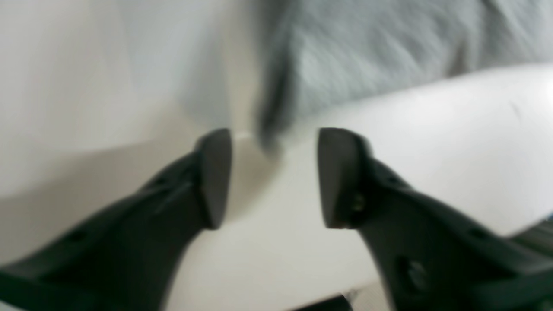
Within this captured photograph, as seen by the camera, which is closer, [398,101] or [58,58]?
[58,58]

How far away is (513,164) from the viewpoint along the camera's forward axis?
0.629ft

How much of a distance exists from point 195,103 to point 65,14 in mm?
69

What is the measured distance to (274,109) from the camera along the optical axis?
134mm

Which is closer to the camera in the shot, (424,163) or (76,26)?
(76,26)

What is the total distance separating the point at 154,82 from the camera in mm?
120

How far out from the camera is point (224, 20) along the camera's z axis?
12.4 centimetres

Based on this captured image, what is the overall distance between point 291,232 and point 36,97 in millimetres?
149

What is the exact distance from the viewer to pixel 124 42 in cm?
11.4

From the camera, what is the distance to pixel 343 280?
0.528ft

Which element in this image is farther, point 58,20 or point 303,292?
point 303,292

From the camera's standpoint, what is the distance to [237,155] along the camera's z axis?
0.457 feet

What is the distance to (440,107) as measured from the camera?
17.1 centimetres

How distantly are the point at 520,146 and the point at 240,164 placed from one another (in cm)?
23.0

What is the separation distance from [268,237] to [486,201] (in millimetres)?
185

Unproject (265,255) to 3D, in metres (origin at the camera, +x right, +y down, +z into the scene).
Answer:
(-0.010, 0.062, 0.149)

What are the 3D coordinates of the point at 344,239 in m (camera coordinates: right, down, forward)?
(0.043, 0.055, 0.160)

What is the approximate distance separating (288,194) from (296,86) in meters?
0.065

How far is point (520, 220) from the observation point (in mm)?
200

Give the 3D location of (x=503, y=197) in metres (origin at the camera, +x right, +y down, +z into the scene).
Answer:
(0.189, 0.034, 0.197)

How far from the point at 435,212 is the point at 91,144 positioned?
0.145 metres
